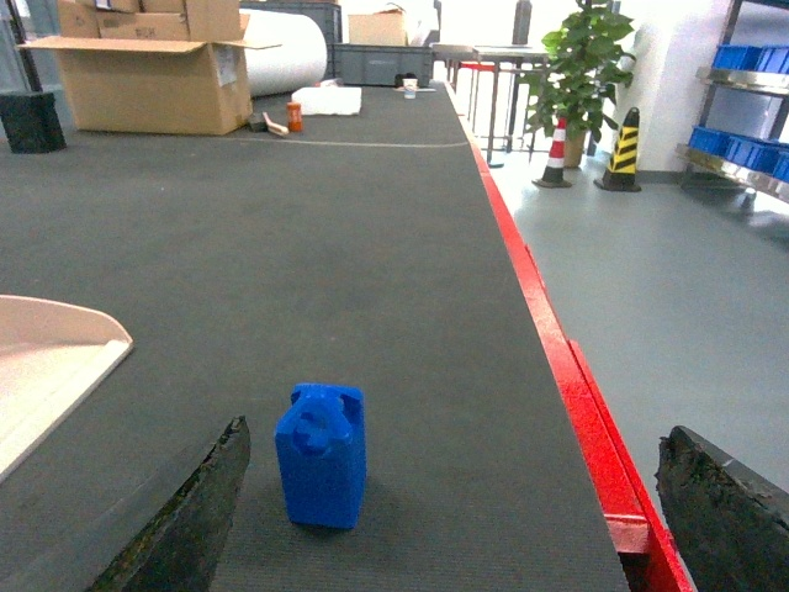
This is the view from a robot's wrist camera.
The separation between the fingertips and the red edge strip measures 0.281 meters.
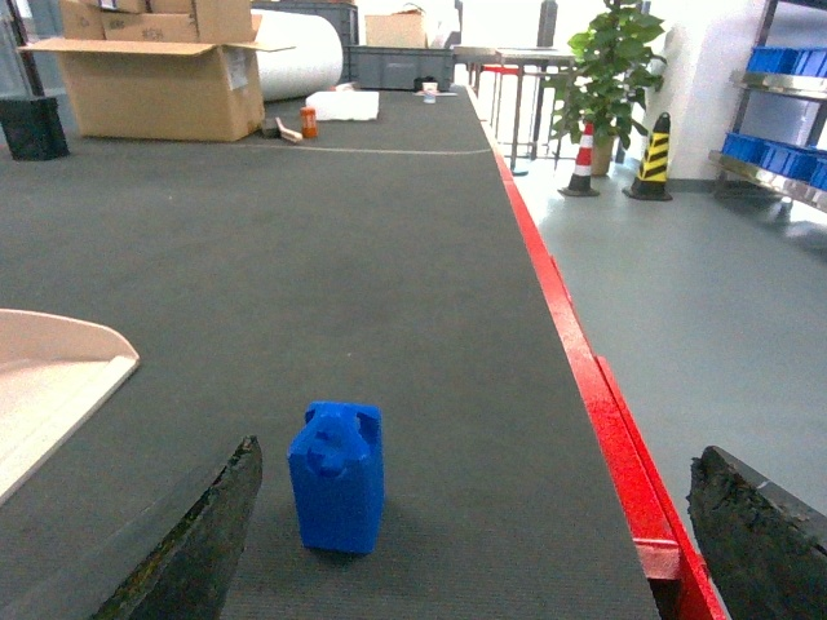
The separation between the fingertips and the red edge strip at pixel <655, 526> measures 0.299 meters.
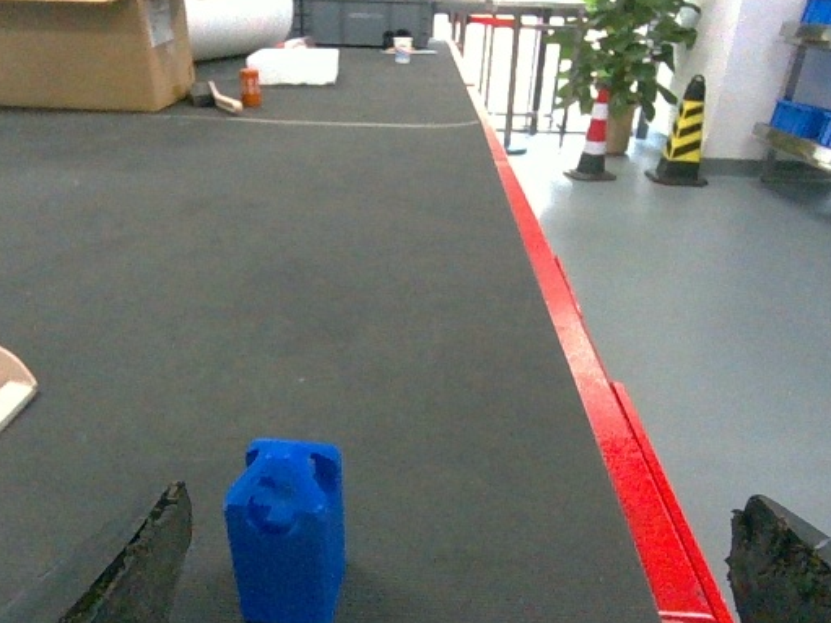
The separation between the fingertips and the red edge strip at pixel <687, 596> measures 0.300 meters.
